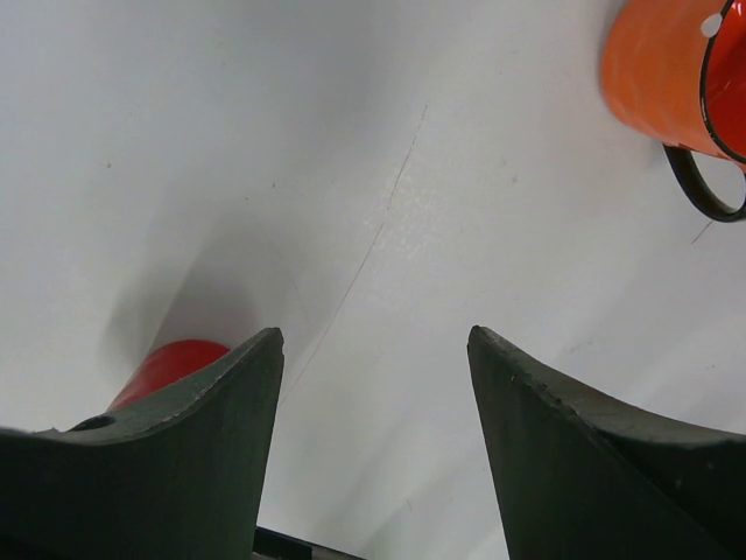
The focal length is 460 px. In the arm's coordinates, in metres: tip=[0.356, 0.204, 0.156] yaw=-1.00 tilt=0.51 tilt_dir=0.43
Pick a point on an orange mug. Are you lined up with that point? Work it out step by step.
Orange mug: at (659, 70)
Going straight down, the gripper lands at: (360, 223)
Gap right in the image ≈ 0.134 m
Gap up in the image ≈ 0.083 m
Image right, in the arm's axes = (cos(yaw), sin(yaw)) = (cos(-1.00), sin(-1.00)) = (0.540, -0.841)
Image up, in the arm's axes = (-sin(yaw), cos(yaw)) = (0.841, 0.540)
Move = gap right · image right + gap up · image up = 0.134 · (0.540, -0.841) + 0.083 · (0.841, 0.540) = (0.142, -0.068) m
New position = tip + move = (0.356, 0.204) + (0.142, -0.068) = (0.498, 0.136) m
Length of the move = √(0.142² + (-0.068)²) = 0.157 m
Lined up (within 0.02 m)? 0.157 ≥ 0.02, so no
